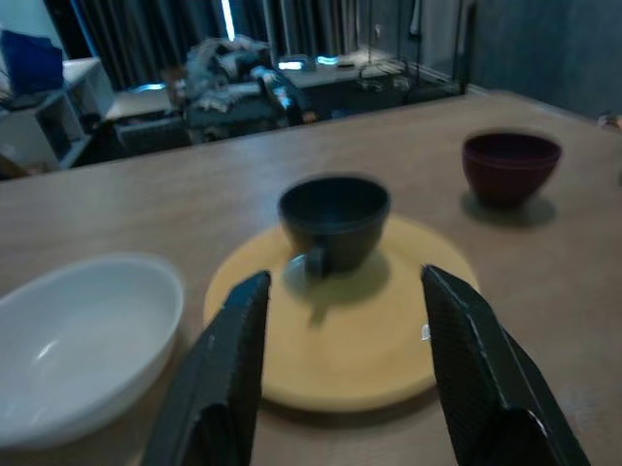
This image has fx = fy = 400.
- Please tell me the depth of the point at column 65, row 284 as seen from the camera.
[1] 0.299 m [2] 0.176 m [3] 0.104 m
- 1
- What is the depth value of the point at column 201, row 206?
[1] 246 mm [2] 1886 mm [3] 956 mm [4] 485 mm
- 4
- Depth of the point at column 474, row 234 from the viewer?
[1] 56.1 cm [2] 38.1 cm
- 2
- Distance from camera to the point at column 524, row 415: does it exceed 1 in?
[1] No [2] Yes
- 2
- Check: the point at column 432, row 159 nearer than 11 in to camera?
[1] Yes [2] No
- 2
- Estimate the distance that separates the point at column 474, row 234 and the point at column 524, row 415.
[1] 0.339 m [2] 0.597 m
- 1
